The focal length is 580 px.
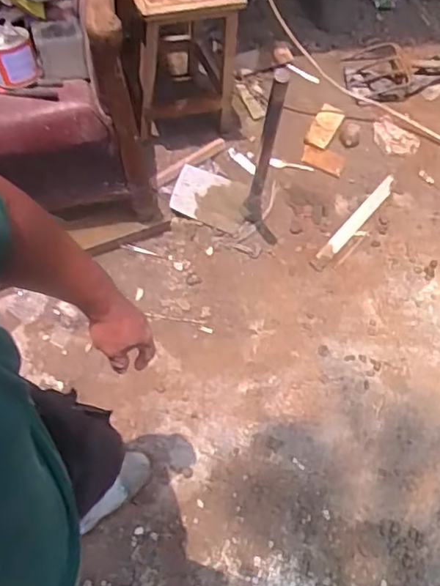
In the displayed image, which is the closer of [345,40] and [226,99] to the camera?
[226,99]

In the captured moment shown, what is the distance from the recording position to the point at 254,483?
1.385 metres

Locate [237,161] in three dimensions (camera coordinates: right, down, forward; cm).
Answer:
(5.6, -40.7, 177.6)

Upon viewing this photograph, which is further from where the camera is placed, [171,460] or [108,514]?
[171,460]

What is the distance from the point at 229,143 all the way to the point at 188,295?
1.714 ft

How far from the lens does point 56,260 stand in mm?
600

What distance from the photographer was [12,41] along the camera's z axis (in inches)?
46.56

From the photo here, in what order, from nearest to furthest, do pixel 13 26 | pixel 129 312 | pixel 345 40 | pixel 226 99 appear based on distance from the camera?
pixel 129 312 → pixel 13 26 → pixel 226 99 → pixel 345 40

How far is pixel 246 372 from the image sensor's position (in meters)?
1.504

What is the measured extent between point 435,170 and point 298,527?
119.5cm

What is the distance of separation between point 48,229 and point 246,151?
1292 mm

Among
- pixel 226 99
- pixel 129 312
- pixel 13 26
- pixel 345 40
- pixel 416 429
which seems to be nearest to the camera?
pixel 129 312

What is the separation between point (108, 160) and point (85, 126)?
0.120 metres

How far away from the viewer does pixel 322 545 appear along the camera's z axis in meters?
1.278

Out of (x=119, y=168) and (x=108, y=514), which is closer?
(x=108, y=514)

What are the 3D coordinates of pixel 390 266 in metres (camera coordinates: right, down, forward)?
(0.505, -0.079, 1.700)

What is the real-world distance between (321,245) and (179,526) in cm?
86.4

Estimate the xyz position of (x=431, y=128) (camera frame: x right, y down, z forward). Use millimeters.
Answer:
(718, -559, 1935)

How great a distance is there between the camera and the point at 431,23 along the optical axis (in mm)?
2129

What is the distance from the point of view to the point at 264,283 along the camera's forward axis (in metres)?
1.630

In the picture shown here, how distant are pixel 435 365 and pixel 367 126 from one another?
2.653 ft

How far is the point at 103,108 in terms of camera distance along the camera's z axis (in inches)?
48.57

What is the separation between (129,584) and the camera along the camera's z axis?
122.9 cm
